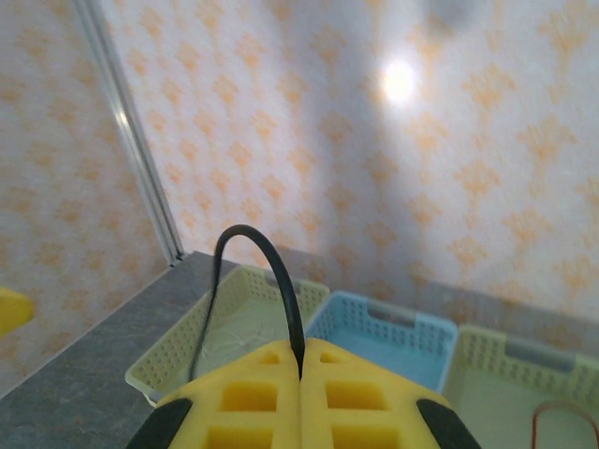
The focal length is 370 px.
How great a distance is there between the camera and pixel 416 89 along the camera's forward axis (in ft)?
1.598

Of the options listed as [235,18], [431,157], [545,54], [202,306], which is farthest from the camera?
[202,306]

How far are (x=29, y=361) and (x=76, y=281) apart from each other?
0.174 metres

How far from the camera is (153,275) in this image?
3.139ft

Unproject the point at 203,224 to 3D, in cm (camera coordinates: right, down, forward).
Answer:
(-24.3, 0.8, 89.2)

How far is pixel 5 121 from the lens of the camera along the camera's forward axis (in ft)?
2.077

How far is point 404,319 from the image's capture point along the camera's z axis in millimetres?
577

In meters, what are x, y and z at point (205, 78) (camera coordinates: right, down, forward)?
(-0.178, -0.261, 0.663)

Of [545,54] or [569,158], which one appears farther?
[569,158]

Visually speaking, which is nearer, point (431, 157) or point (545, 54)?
point (545, 54)

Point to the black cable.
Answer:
(272, 256)

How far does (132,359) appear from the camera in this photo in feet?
2.192

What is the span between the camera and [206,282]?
2.754 ft

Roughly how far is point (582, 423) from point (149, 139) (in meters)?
0.921

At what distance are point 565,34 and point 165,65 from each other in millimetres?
634

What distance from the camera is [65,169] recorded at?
0.731 m

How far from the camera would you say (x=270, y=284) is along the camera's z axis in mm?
714

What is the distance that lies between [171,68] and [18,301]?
0.572 meters
